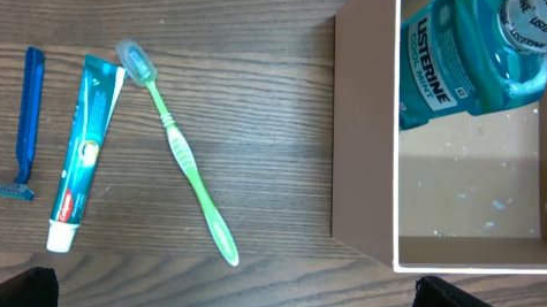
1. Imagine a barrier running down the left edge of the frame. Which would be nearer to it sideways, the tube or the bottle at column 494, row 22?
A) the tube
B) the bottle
A) the tube
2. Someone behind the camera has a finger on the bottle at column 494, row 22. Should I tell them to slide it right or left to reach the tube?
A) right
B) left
B) left
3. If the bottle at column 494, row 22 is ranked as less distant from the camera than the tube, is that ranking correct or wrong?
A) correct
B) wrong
A) correct
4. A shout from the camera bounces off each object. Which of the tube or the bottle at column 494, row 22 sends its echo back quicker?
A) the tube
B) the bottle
B) the bottle
